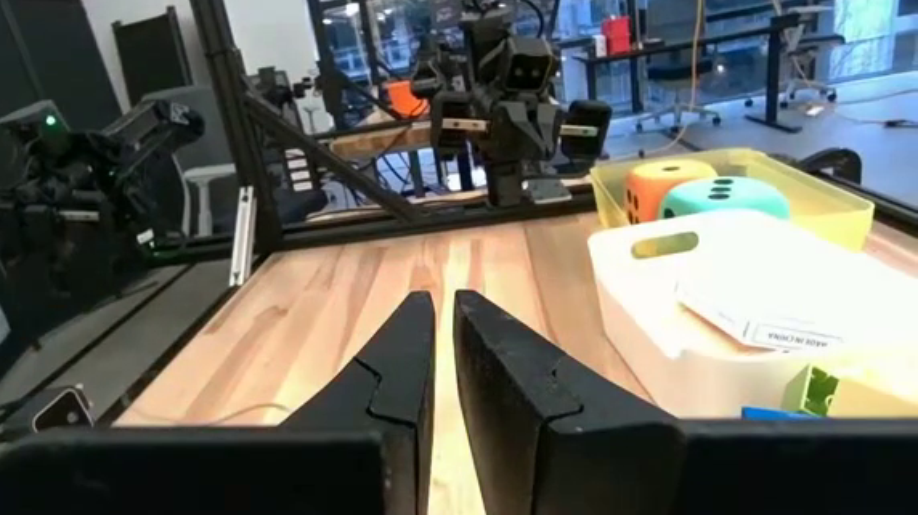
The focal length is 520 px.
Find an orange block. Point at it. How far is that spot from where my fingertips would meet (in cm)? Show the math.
Where the fingertips would meet: pixel (451, 320), depth ≈ 10.9 cm
Orange block: pixel (652, 178), depth ≈ 54.2 cm
Forward = object depth - fingertip depth = 54.2 - 10.9 = 43.3 cm
Right of the fingertips ≈ 25.2 cm
Down from the fingertips ≈ -7.3 cm
Distance = √(forward² + right² + down²) = √(43.3² + 25.2² + (-7.3)²) = 50.6 cm
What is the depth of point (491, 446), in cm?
7.9
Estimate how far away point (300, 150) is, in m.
0.736
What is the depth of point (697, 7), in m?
4.212
